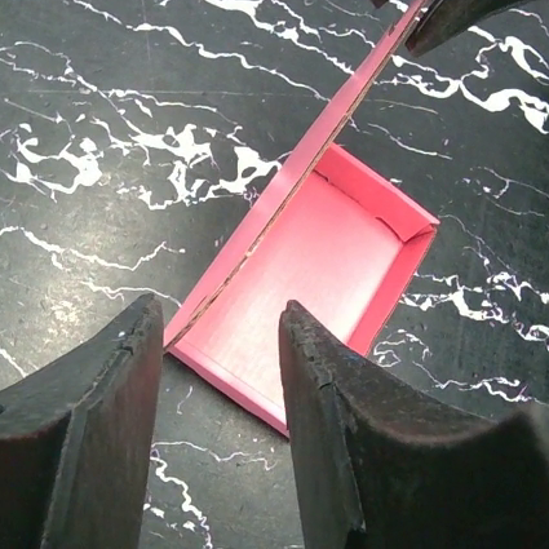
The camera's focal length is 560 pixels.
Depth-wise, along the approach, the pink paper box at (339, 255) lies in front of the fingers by 95 millimetres.
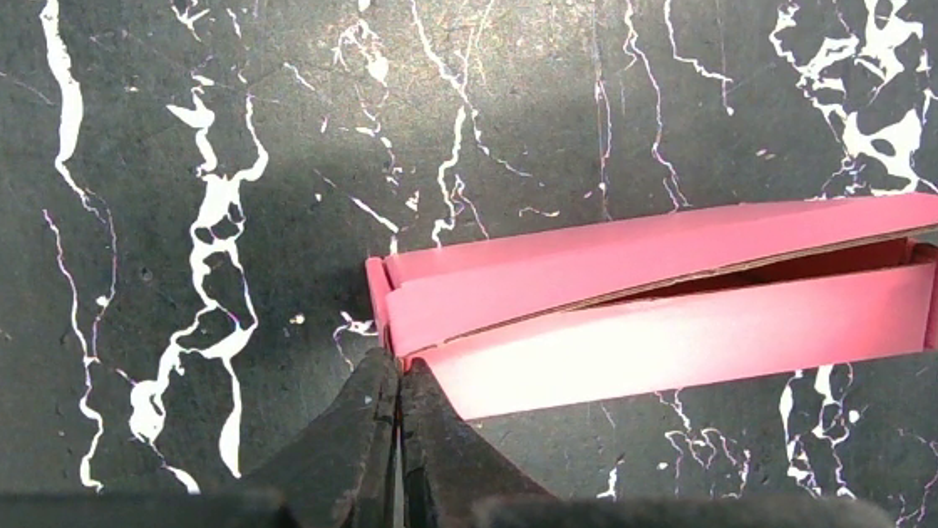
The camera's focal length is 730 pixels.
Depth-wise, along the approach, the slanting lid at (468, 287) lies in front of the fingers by 12 millimetres.
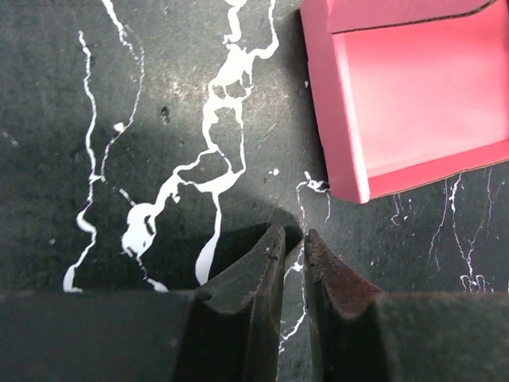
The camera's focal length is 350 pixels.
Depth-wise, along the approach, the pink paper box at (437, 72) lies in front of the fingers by 74 millimetres.
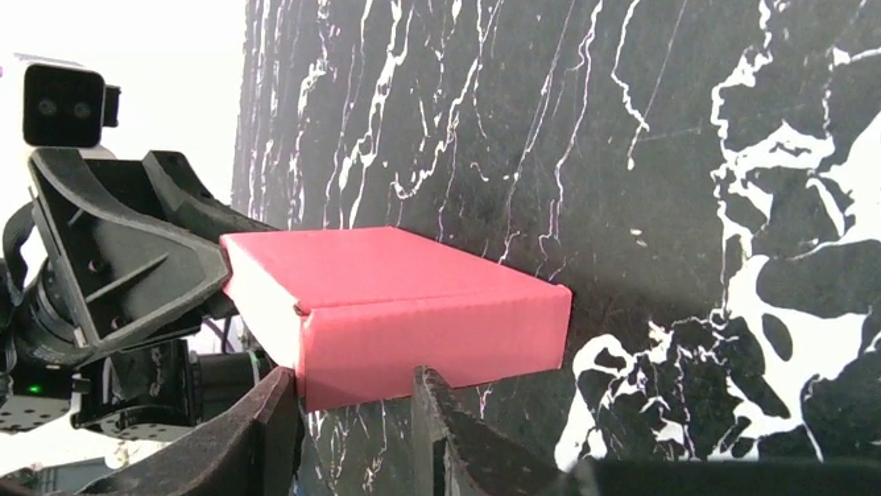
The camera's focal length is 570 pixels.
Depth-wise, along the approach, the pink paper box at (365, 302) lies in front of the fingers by 13 millimetres.
